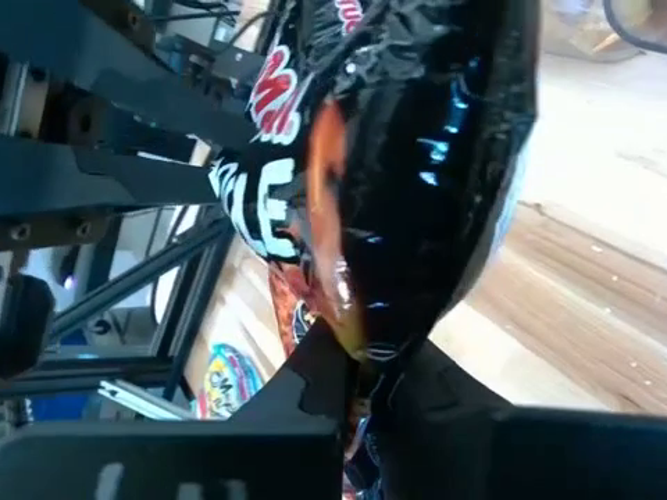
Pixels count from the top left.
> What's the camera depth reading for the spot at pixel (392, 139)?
7 cm
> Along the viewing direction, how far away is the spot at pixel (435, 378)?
7 cm
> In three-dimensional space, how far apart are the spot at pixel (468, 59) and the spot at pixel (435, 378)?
5 cm
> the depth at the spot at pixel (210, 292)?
57 cm
